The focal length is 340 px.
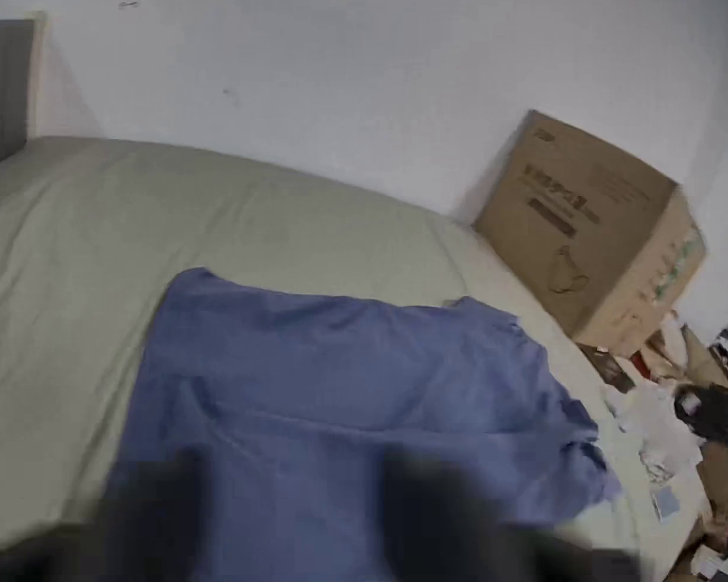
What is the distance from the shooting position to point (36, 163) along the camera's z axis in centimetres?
44.9

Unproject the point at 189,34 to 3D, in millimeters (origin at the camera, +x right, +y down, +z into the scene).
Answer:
(-400, -679, 621)

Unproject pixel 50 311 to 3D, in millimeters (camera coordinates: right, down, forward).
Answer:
(-323, 17, 245)

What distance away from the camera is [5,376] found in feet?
0.554

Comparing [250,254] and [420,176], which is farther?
[420,176]

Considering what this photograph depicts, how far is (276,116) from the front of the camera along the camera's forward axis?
0.848 meters

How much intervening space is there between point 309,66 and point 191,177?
1.497 feet

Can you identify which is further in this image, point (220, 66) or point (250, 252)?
point (220, 66)

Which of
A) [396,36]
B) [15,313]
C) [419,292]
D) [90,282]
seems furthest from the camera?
[396,36]

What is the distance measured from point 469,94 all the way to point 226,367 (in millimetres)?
1089

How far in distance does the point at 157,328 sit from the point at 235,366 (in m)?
0.093

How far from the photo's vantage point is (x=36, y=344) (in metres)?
0.210

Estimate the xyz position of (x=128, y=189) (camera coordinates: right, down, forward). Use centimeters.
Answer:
(-42.9, -20.1, 50.5)

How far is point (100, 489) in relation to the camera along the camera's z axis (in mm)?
161

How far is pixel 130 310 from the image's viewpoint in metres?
0.304

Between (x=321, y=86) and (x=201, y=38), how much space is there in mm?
353

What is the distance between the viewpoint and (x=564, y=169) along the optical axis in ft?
2.757

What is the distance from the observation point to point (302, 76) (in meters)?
0.799

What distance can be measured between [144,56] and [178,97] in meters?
0.155

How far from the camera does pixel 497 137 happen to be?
43.00 inches

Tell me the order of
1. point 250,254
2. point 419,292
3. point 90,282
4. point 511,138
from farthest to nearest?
1. point 511,138
2. point 419,292
3. point 250,254
4. point 90,282

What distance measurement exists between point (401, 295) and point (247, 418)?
0.383 m

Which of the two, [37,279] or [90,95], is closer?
[37,279]
